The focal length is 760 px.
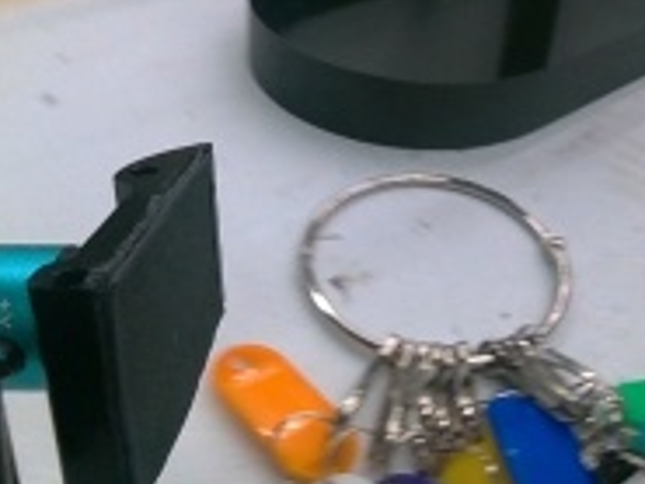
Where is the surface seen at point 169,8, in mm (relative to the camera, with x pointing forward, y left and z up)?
(379, 76, 117)

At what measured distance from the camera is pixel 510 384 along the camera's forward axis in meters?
0.200

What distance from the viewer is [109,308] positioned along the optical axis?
0.246ft

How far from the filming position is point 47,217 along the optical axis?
0.849 ft

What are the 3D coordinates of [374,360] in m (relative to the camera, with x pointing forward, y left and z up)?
(0.209, -0.015, -0.032)

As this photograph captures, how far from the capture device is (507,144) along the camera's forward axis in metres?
0.297

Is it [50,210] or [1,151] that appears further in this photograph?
[1,151]

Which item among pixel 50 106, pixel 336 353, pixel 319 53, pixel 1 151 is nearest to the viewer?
pixel 336 353

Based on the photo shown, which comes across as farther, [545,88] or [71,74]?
[71,74]

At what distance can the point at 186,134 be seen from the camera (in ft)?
0.976

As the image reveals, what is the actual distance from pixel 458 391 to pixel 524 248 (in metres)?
0.074

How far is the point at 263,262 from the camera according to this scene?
244 millimetres

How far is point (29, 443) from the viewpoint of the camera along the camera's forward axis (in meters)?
0.195

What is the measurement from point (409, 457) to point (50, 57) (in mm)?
248

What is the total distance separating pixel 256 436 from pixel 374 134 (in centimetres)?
13.8

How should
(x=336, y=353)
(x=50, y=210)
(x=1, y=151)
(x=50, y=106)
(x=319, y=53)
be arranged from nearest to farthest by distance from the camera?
(x=336, y=353), (x=50, y=210), (x=1, y=151), (x=50, y=106), (x=319, y=53)

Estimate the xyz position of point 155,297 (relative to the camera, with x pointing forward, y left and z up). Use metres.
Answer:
(0.085, 0.018, -0.006)

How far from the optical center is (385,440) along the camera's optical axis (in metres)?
0.186

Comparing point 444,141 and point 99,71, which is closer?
point 444,141

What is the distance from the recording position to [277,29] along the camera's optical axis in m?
0.360

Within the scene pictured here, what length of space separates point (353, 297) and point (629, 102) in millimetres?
174

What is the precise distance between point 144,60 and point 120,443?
286 millimetres

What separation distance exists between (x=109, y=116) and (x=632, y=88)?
0.750 ft
